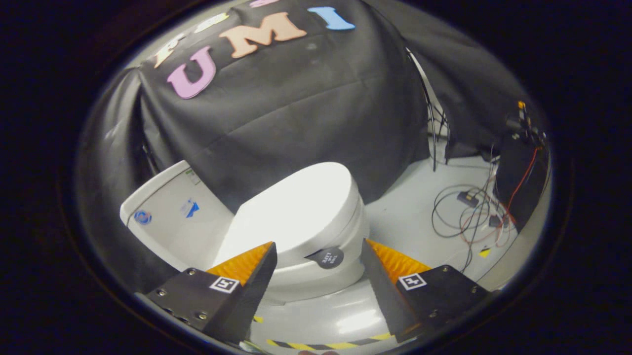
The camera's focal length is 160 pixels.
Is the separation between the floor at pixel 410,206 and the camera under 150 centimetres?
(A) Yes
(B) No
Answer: (A) Yes
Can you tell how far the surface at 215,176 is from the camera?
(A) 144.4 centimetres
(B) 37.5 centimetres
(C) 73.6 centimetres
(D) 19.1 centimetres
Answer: (C) 73.6 centimetres
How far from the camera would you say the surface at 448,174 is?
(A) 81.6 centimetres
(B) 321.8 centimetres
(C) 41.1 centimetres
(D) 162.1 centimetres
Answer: (A) 81.6 centimetres
